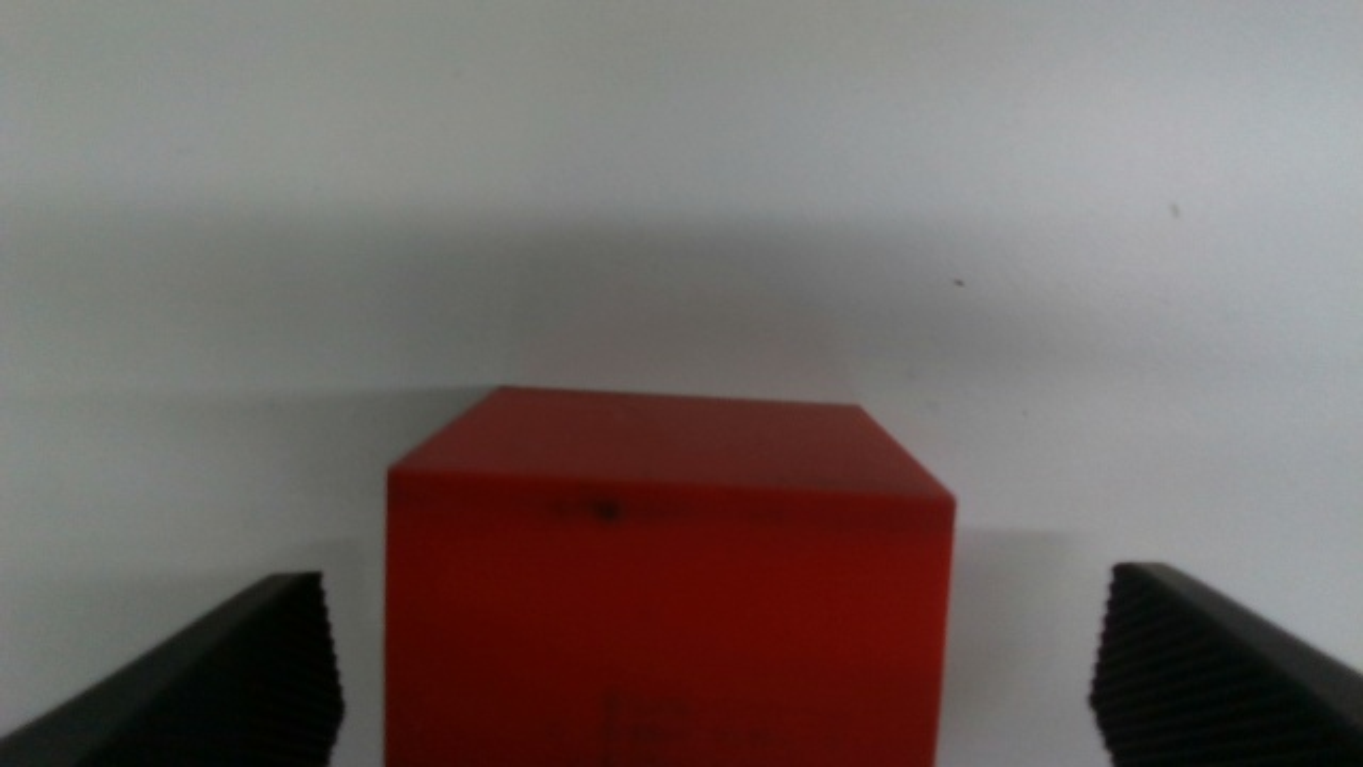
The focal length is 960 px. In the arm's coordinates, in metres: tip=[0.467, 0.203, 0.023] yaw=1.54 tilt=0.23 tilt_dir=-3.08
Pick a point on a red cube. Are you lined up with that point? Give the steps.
Red cube: pixel (665, 569)
Where the gripper would land: (735, 638)
Error right in the picture ≈ -0.009 m
Error up in the picture ≈ 0.017 m
Picture right, in the arm's axes = (cos(yaw), sin(yaw)) = (cos(1.54), sin(1.54)) = (0.031, 1.000)
Picture up, in the arm's axes = (-sin(yaw), cos(yaw)) = (-1.000, 0.031)
Move = error right × picture right + error up × picture up = -0.009 × (0.031, 1.000) + 0.017 × (-1.000, 0.031) = (-0.017, -0.008) m
Target = tip + move = (0.467, 0.203) + (-0.017, -0.008) = (0.450, 0.195) m
Distance to move = √((-0.017)² + (-0.008)²) = 0.019 m
Lined up (within 0.02 m)? 0.019 < 0.02, so yes
